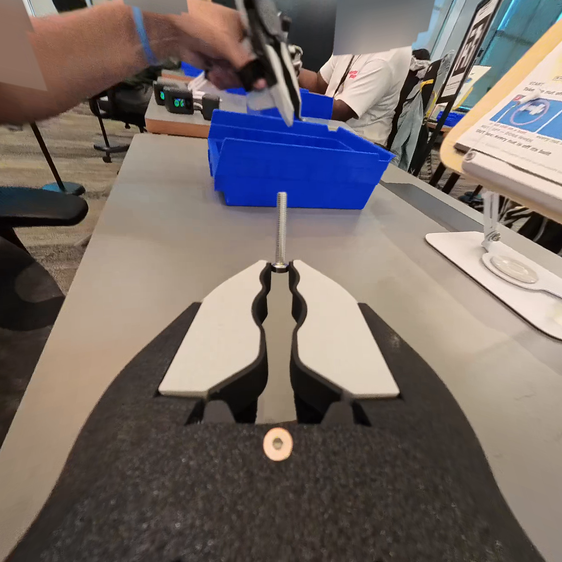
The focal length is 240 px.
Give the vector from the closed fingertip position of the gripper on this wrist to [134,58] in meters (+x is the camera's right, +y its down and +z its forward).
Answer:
(-0.198, -0.292, 0.176)

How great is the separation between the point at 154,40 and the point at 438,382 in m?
0.47

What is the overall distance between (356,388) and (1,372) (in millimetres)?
304

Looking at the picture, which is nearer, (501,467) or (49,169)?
(501,467)

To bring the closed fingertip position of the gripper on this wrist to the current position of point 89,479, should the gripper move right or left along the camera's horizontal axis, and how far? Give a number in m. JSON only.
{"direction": "left", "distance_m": 0.038}

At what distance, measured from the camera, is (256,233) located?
342 mm

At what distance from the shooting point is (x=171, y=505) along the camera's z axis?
41 mm

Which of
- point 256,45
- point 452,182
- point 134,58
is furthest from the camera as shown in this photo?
point 452,182

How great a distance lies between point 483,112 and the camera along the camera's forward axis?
0.33 m

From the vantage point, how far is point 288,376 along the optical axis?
0.623 ft

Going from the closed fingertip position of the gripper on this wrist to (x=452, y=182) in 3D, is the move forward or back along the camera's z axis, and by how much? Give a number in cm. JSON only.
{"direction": "forward", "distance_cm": 236.1}

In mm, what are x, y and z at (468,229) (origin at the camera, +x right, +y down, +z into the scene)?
(374, -102, 470)

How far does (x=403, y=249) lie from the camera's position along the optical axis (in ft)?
1.23

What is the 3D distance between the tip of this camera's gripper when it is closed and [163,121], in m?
0.71

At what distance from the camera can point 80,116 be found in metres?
3.16

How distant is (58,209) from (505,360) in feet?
1.90

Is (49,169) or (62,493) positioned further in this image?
(49,169)

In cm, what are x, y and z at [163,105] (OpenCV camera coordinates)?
(-39.2, -58.7, 78.8)

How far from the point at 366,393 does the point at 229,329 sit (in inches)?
1.85

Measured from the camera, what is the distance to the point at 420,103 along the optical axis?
1.14m

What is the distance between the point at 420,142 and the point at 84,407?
1725mm

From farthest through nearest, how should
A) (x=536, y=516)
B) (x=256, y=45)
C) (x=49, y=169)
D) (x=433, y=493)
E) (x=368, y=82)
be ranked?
1. (x=49, y=169)
2. (x=368, y=82)
3. (x=256, y=45)
4. (x=536, y=516)
5. (x=433, y=493)

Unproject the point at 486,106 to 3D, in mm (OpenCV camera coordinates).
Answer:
(284, -242, 326)

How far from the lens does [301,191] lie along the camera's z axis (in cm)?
39.5

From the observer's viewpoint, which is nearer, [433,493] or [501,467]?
[433,493]

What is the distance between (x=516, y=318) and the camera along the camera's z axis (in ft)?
0.95

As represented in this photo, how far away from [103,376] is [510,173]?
44.1 cm
